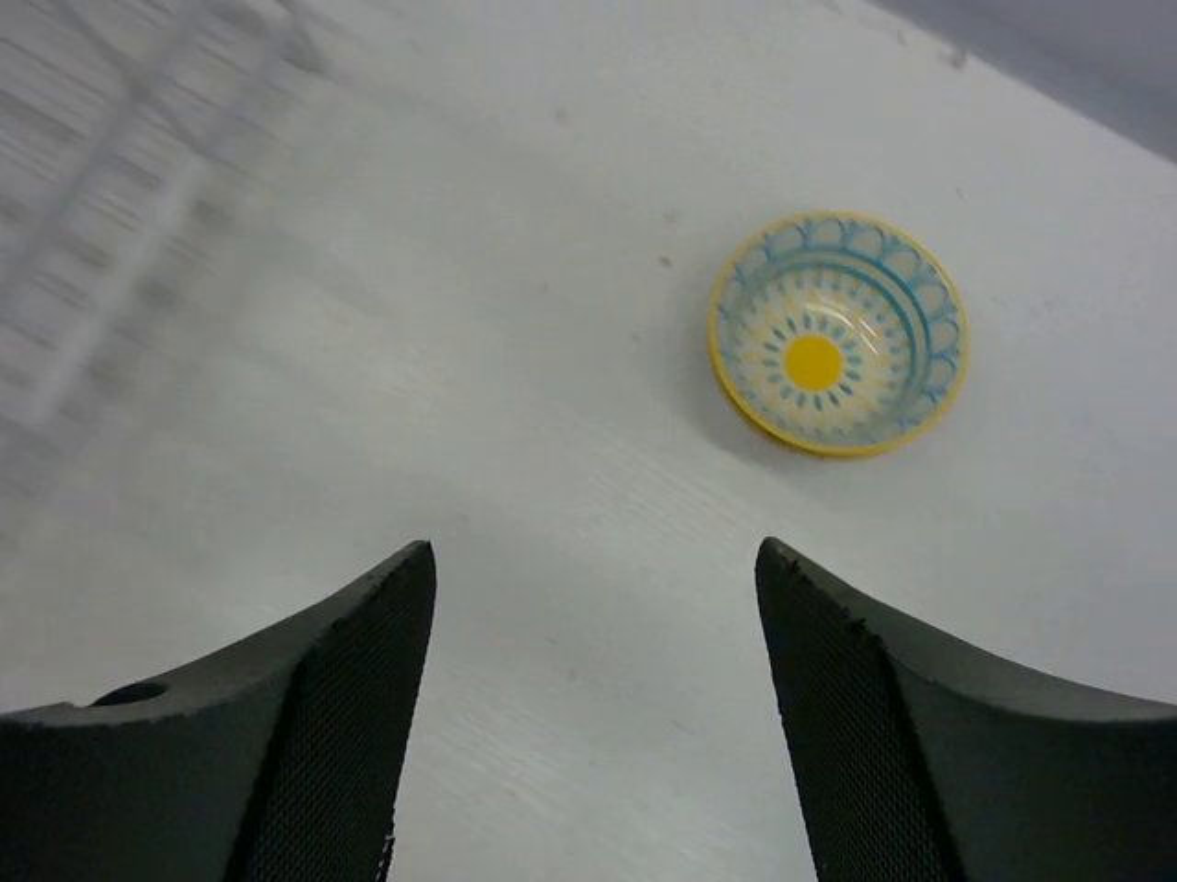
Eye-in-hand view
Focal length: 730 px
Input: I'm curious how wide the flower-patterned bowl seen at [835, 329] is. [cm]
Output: 12.1 centimetres
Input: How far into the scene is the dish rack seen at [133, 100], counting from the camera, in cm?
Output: 41.5 centimetres
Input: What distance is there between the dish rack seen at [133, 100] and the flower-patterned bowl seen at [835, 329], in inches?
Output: 16.6 inches
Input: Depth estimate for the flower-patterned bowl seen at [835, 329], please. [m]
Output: 0.382 metres
